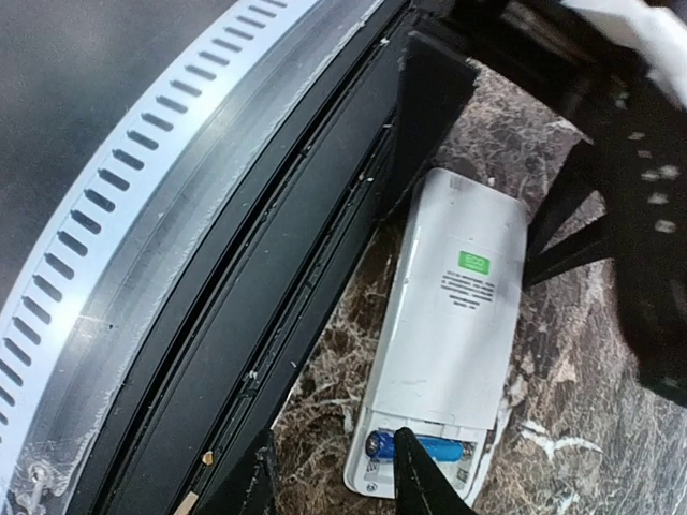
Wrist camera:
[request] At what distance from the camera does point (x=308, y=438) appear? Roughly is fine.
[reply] 13 cm.
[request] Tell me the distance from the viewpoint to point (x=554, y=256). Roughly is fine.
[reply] 13 cm.
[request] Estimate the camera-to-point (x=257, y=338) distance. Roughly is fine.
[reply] 14 cm.
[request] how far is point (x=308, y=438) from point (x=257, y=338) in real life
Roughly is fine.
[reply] 4 cm.
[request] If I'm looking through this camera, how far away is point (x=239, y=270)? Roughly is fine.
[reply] 14 cm.
